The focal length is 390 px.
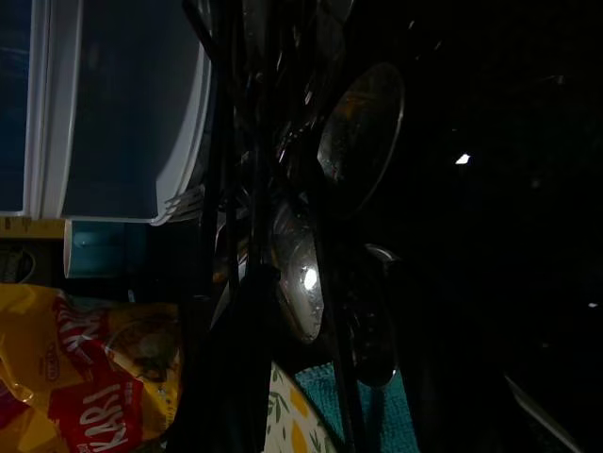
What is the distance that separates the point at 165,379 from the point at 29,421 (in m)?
0.09

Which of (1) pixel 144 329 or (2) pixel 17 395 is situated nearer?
(2) pixel 17 395

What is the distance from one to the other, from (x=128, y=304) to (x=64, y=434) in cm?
10.6

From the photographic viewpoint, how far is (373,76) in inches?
5.43

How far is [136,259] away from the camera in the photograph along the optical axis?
438 mm

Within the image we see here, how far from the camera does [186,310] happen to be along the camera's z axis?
13.34 inches

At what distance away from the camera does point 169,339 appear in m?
0.33

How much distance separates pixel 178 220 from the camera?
0.33 metres

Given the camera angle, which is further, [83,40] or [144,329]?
[144,329]

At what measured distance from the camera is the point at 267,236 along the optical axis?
0.638 feet

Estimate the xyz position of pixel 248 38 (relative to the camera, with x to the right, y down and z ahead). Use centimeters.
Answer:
(-3.1, -10.5, 22.0)

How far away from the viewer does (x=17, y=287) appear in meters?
0.31

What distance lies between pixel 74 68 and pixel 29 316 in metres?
0.19

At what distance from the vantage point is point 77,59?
22.4cm

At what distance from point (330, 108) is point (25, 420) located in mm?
293

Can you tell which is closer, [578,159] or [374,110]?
[578,159]

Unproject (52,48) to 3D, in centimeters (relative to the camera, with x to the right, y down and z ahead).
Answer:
(-14.2, -9.8, 21.8)
